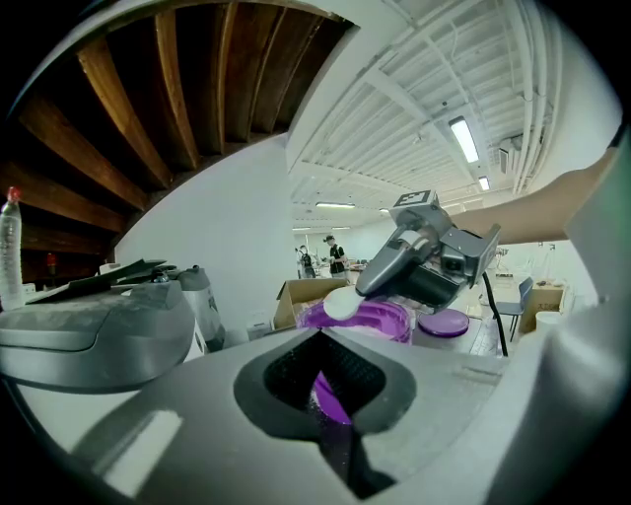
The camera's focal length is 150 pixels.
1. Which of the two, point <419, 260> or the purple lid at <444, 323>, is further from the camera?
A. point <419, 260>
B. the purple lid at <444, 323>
B
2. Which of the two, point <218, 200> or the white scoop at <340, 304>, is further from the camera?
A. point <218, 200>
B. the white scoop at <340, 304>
A
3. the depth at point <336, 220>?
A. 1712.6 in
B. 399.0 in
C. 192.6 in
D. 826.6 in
C
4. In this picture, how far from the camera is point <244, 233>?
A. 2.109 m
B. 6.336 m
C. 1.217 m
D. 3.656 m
C
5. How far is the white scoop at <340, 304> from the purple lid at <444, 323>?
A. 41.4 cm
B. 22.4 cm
A
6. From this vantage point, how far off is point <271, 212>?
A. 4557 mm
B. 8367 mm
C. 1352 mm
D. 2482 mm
C
